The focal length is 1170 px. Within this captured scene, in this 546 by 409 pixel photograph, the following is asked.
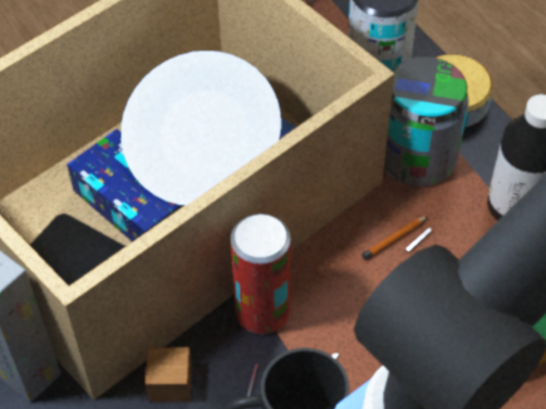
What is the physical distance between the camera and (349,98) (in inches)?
42.74

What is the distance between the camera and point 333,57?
3.769 ft

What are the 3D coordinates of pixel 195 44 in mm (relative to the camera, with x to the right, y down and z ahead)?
(-85, -175, 1292)

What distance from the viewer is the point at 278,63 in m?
1.245

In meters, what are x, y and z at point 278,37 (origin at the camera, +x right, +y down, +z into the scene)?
(0.006, -0.173, 1.213)

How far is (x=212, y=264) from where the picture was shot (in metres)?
1.089

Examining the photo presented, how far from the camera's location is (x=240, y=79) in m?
1.192

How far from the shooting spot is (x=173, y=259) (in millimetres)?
1032

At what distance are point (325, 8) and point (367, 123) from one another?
308mm

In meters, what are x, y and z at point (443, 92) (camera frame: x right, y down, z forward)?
(0.170, -0.112, 1.159)

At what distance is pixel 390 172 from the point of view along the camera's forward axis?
1234 mm

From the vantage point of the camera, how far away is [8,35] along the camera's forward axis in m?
2.265

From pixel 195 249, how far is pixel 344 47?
248 millimetres

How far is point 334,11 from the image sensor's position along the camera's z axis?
139.0 centimetres
